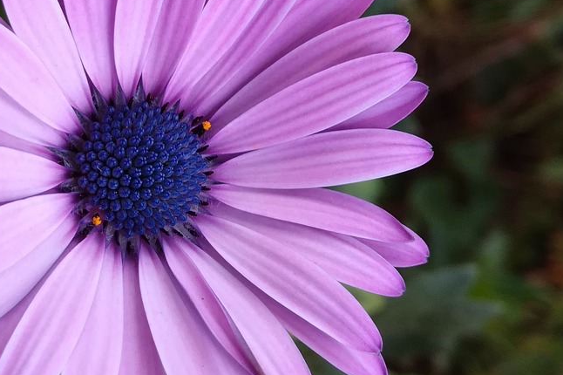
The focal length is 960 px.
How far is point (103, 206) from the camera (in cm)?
10.1
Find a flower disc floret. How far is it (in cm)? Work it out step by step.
Pixel: (139, 167)
Edge pixels: (96, 112), (184, 225)
Apparent span = √((184 - 96)² + (225 - 112)²) = 143 px
Actual span ≈ 1.5 cm
Distance from the camera = focal length × actual span / apparent span = 960 × 1.5 / 143 = 10.1 cm
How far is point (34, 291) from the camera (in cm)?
9.2
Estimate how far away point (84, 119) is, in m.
0.100
